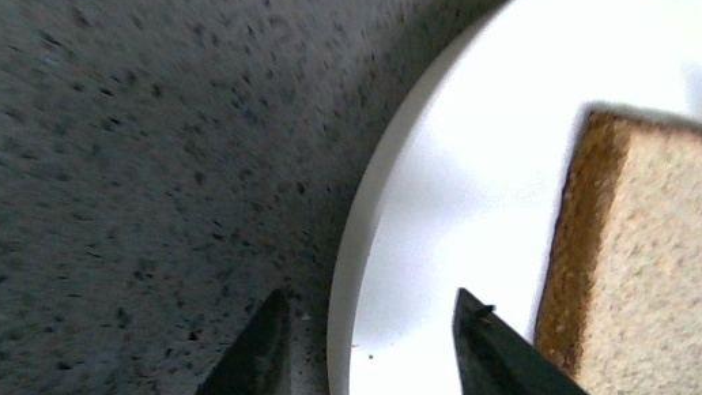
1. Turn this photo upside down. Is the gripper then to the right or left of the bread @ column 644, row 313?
right
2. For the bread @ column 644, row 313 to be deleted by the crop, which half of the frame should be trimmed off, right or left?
right
